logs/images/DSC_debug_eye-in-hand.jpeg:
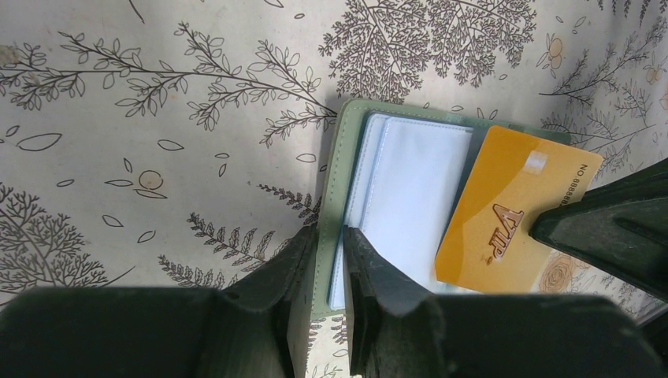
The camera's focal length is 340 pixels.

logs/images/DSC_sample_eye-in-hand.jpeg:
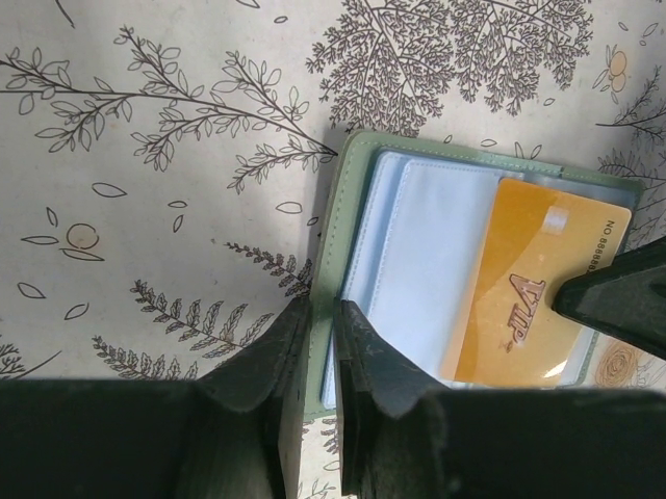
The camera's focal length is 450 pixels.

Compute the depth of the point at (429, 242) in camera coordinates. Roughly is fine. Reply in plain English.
The point at (429, 242) has a depth from the camera of 16 cm.
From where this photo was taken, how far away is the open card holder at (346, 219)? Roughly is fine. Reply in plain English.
From the lens, the open card holder at (346, 219) is about 15 cm away.
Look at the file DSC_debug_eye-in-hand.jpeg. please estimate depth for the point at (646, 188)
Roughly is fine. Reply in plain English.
Looking through the camera, the point at (646, 188) is about 15 cm away.
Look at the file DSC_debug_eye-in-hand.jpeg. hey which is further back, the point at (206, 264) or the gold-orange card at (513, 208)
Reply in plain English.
Looking at the point at (206, 264) and the gold-orange card at (513, 208), the one further back is the gold-orange card at (513, 208).
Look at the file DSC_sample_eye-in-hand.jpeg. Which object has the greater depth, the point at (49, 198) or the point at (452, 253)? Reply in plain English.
Seen from the camera, of the point at (49, 198) and the point at (452, 253) the further one is the point at (452, 253).
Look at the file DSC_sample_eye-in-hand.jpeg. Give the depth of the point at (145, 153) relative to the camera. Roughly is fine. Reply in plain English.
The point at (145, 153) lies at roughly 12 cm from the camera.
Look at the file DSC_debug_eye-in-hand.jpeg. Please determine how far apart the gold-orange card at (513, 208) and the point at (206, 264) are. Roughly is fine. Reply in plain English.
The Euclidean distance from the gold-orange card at (513, 208) to the point at (206, 264) measures 14 cm.
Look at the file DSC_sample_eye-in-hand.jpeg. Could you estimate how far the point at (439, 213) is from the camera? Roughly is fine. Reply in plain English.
The distance between the lens and the point at (439, 213) is 16 cm.
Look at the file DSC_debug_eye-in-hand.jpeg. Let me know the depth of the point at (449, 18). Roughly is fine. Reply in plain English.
The estimated depth of the point at (449, 18) from the camera is 15 cm.
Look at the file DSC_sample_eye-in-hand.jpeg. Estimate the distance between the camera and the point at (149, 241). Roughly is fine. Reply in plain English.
The camera is separated from the point at (149, 241) by 12 cm.
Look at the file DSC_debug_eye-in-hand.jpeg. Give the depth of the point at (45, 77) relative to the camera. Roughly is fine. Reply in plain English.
The camera depth at the point at (45, 77) is 10 cm.
